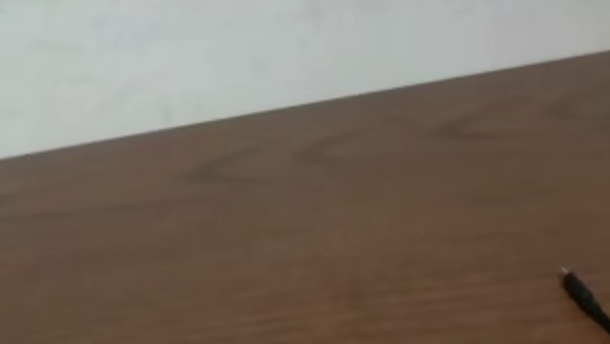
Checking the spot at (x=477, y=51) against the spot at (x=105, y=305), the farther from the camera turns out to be the spot at (x=477, y=51).
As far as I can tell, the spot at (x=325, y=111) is 24 in from the camera.
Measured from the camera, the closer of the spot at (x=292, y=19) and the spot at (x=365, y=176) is the spot at (x=365, y=176).
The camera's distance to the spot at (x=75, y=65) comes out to 23 in.
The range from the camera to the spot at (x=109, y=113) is 24 in.
